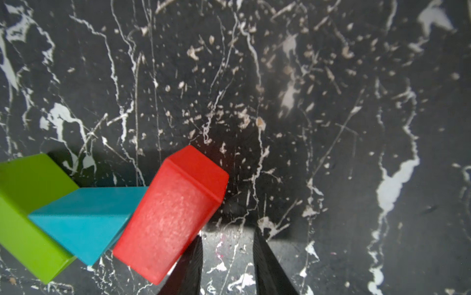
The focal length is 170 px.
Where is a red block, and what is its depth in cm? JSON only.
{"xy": [182, 200], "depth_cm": 7.0}
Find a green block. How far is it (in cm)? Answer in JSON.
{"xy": [35, 182], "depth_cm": 9.4}
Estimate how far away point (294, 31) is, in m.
0.08
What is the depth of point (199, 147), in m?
0.09
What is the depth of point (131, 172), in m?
0.10
